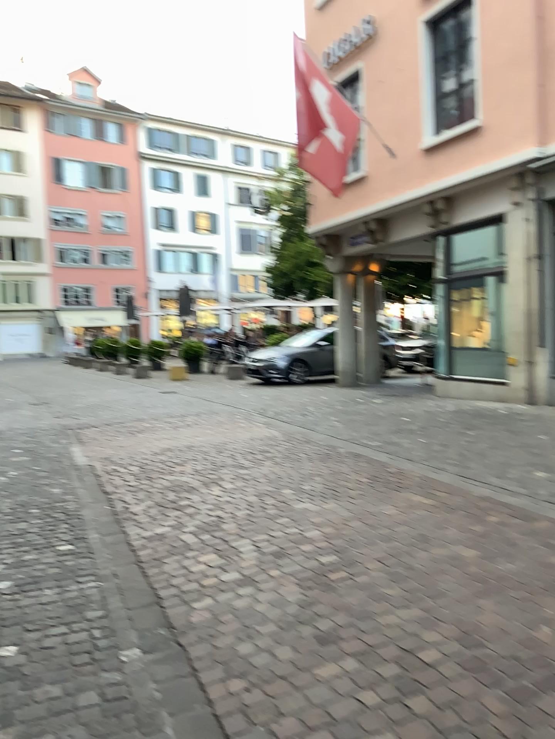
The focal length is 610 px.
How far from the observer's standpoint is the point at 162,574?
3.44 metres

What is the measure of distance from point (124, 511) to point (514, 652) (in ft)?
10.3

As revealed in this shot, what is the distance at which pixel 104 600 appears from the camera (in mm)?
3146

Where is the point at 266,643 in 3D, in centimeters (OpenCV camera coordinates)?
(-4, 119, 258)

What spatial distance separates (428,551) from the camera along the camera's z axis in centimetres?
348

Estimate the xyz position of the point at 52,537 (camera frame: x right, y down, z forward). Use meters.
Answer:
(-1.53, 1.20, 4.19)

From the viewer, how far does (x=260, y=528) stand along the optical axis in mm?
4082

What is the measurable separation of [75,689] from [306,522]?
6.76 feet

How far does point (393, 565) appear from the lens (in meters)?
3.30

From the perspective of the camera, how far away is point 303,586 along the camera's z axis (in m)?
3.13

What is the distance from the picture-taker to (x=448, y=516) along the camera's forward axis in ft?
13.5

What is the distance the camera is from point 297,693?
2.22 meters

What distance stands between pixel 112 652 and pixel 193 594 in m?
0.59

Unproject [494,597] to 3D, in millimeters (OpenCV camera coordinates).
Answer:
(1012, 1098, 2855)

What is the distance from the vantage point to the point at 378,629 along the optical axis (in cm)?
262
